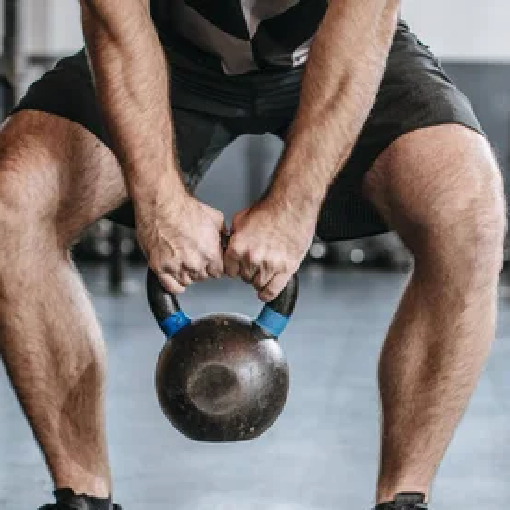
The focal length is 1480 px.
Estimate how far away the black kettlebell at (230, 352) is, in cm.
148.1
